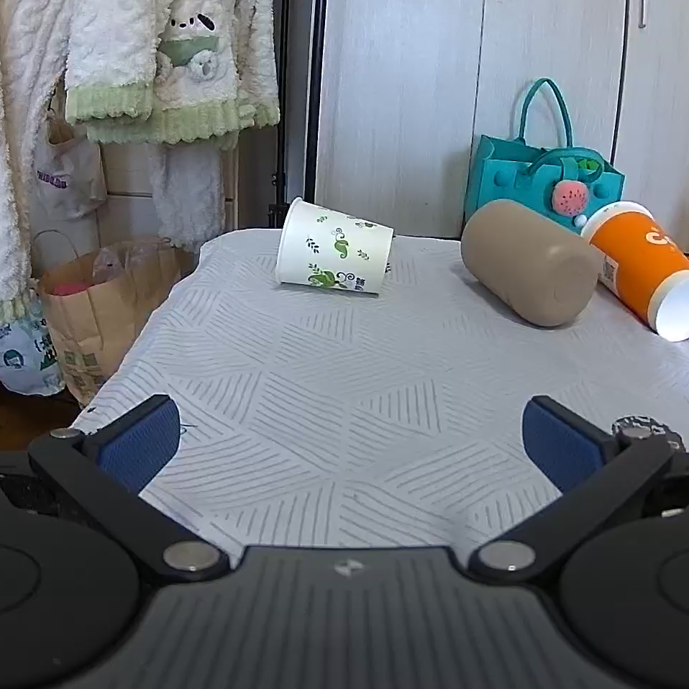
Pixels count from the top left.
Can I get the width of the floral paper cup at pixel column 324, row 248 (inches)? Use a full sentence.
Answer: The true width of the floral paper cup at pixel column 324, row 248 is 3.1 inches.
What's the z-distance of the teal bag from the camera (inches)? Use a full sentence.
Answer: From the lens, the teal bag is about 35.9 inches away.
Estimate how far from the lens the orange paper cup at pixel column 648, row 270 is. (Unit: inches) Use a full sentence.
Answer: The range from the camera to the orange paper cup at pixel column 648, row 270 is 14.9 inches.
